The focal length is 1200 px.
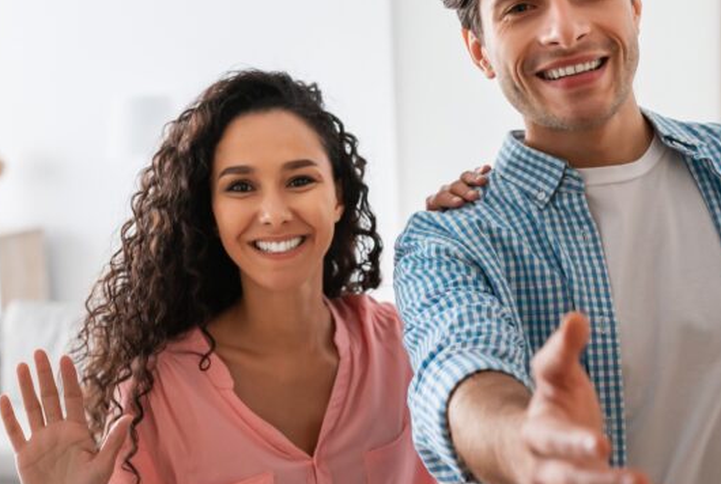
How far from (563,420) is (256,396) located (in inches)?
30.8

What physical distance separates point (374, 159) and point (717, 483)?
3.98 meters

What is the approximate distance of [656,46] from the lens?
4.33m

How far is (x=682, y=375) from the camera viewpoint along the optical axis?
1.03 metres

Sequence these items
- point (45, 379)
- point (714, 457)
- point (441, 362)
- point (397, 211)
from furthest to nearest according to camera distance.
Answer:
point (397, 211) > point (45, 379) > point (714, 457) > point (441, 362)

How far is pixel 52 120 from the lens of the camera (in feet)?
18.7

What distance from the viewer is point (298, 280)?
1325mm

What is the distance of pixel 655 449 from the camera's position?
1.03 metres

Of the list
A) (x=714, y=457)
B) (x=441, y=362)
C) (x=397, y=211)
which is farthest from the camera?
(x=397, y=211)

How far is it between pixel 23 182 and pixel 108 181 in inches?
19.1

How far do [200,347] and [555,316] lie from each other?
1.58ft

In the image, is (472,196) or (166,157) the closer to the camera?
(472,196)

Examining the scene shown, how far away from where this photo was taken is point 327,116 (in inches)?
56.7

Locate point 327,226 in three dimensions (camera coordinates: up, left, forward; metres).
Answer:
(0.02, 0.04, 1.34)

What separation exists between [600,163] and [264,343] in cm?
46

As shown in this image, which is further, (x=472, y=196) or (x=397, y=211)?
(x=397, y=211)

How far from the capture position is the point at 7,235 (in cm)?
546

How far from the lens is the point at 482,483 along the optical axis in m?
0.79

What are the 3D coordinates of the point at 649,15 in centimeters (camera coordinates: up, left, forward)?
(81, -103, 429)

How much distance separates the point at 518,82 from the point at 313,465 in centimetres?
49

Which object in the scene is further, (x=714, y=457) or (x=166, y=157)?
(x=166, y=157)

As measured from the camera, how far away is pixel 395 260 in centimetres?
116

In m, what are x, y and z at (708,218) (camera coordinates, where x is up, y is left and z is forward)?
(0.02, -0.31, 1.07)
